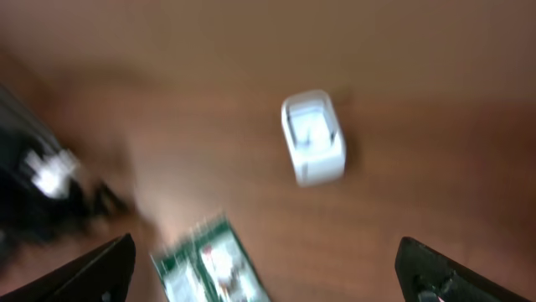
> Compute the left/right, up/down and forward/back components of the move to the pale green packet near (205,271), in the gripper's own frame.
left by 9.7cm / down by 28.2cm / forward by 23.9cm
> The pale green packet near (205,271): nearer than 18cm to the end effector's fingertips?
no
